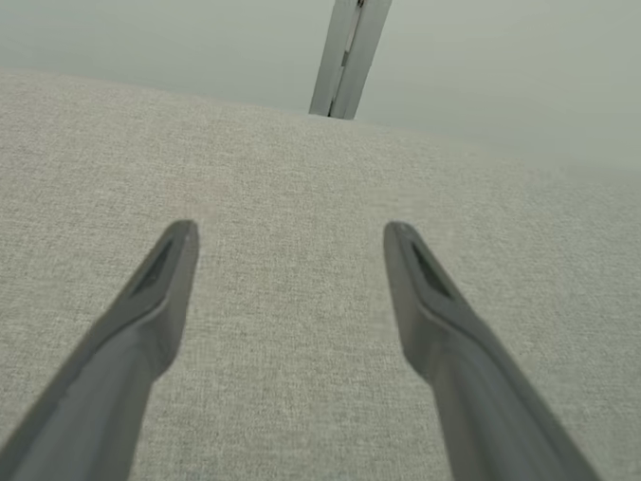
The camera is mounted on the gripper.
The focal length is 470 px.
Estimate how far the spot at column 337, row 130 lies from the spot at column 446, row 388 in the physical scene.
343 millimeters or so.
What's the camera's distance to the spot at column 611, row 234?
That's 353 millimeters.
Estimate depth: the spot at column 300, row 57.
I'd say 657 millimeters.
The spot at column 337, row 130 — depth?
Its depth is about 398 millimeters.
